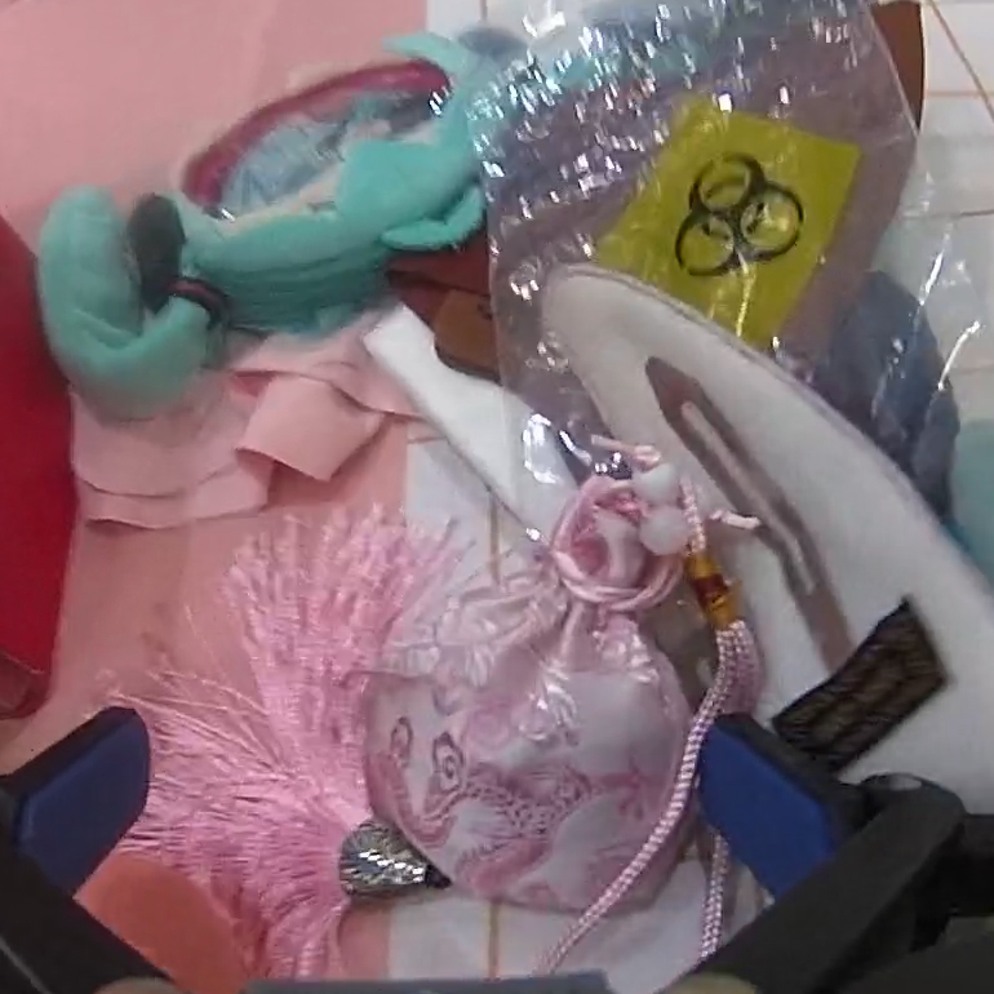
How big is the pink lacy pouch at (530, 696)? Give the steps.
Actual size ≈ 5.7 cm
Endpoints: (467, 588), (628, 863)
Apparent size = √((628 − 467)² + (863 − 588)²) = 319 px
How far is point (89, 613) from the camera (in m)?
0.229
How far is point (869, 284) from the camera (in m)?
0.167
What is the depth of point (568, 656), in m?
0.158
